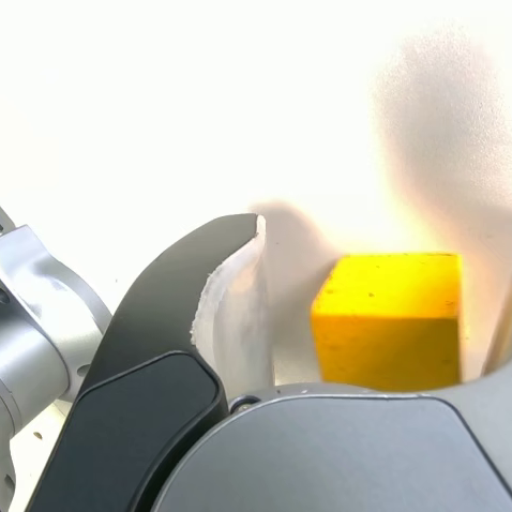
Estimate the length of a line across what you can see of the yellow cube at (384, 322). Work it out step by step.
Real span ≈ 3.9 cm
Edges: (312, 322), (457, 322)
Apparent span = 457 − 312 = 145 px
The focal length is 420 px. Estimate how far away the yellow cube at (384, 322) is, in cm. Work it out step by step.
Depth = focal length × real span / apparent span = 420 × 3.9 / 145 = 11.3 cm
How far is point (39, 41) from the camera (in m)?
0.169
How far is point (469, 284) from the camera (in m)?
0.140
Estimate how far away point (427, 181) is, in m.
0.131
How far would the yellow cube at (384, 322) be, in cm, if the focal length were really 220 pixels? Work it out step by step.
Depth = focal length × real span / apparent span = 220 × 3.9 / 145 = 5.9 cm
